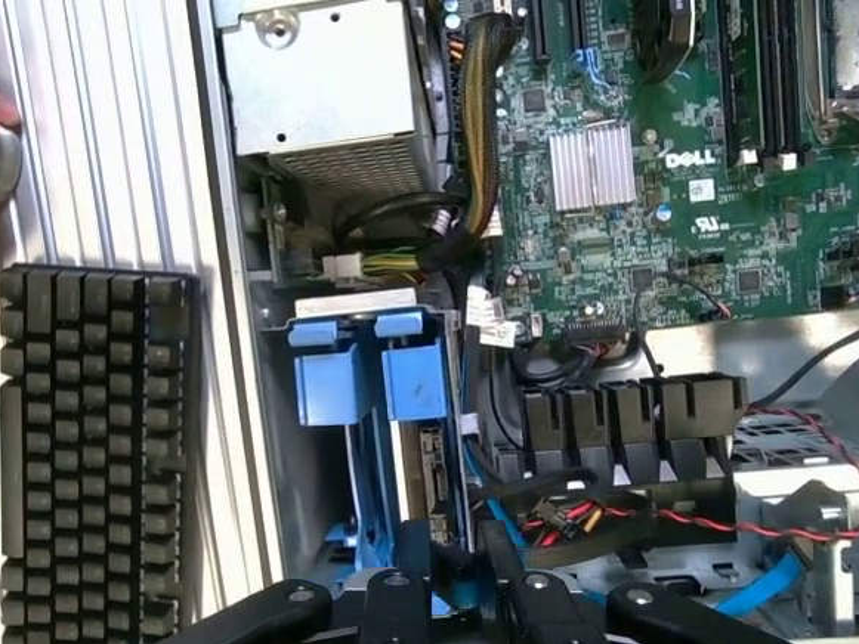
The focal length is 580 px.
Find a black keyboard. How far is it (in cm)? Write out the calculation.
Position in the image: (86, 473)
Opposite edges: (2, 480), (185, 480)
Apparent size = 185 - 2 = 183 px
Real size: about 12.1 cm
Distance = focal length * real size / apparent size = 580 * 12.1 / 183 = 38.3 cm
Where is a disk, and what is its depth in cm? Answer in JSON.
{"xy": [430, 473], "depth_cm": 22.0}
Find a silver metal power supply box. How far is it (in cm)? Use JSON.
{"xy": [323, 74], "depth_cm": 19.6}
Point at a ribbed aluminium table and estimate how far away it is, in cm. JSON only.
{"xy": [101, 133], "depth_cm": 38.1}
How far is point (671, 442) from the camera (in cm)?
26.5
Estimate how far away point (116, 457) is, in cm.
36.8
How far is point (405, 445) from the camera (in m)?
0.22
